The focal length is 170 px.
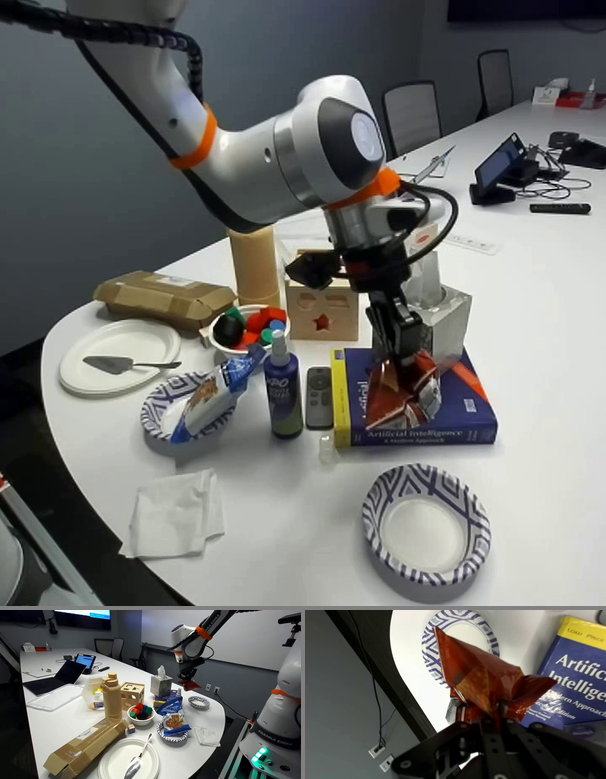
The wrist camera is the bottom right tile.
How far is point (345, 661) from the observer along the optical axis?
1.455 meters

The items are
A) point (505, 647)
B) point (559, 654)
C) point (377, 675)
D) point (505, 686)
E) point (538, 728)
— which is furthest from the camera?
point (377, 675)

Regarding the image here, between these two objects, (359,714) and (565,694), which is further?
(359,714)

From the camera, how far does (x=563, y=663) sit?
0.233 m

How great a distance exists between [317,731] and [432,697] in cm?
111.5

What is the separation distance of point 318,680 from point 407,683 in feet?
3.901

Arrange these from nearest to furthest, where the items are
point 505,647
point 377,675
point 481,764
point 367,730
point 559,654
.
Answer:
point 481,764 → point 559,654 → point 505,647 → point 367,730 → point 377,675

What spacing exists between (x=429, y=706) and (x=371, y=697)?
1243 mm

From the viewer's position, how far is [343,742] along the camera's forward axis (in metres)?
1.191

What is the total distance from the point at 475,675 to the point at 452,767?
0.251ft

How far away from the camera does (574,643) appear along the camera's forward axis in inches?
8.55

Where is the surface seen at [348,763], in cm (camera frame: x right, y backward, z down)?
(-72.7, -116.2, 46.5)

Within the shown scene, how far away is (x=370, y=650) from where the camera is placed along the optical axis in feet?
5.295

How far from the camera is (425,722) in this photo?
1705mm

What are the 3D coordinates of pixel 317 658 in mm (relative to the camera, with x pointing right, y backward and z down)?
(-1048, -1300, -272)

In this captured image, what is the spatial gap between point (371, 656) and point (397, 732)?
2.544ft

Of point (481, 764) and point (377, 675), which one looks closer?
point (481, 764)

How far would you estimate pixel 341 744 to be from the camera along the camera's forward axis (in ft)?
3.866

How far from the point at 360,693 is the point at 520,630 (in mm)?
1473

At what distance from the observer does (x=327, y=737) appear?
1.143 metres

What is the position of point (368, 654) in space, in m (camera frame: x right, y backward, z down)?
(-0.835, -1.641, -0.380)

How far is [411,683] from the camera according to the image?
1.424ft
